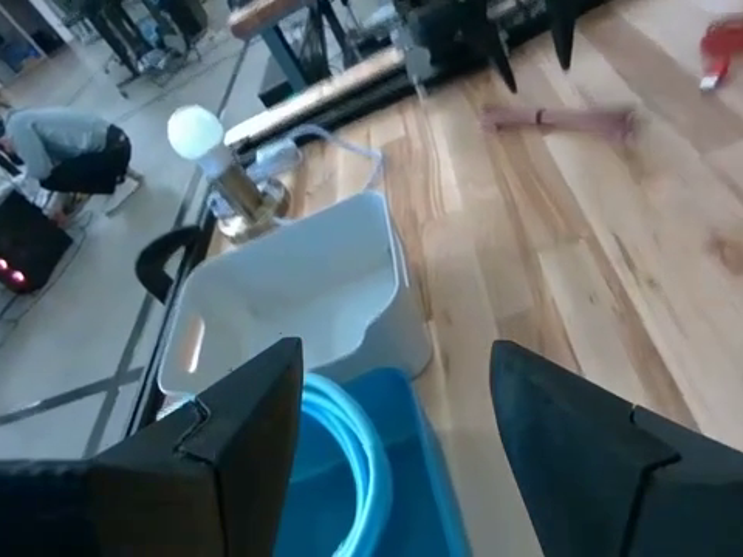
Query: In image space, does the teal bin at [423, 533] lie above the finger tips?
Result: No.
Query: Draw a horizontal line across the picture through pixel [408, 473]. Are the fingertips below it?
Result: No.
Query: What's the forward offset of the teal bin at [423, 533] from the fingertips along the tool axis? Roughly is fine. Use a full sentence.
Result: The approach depth from the fingertips to the teal bin at [423, 533] is about 5 in.
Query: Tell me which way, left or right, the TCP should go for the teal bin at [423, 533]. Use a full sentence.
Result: Relative to the gripper, the teal bin at [423, 533] is on the right.
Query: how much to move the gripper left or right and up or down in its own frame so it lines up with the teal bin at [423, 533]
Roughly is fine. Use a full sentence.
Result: To center the teal bin at [423, 533] on the tool axis, the gripper moves 1 in to the right and 7 in down.
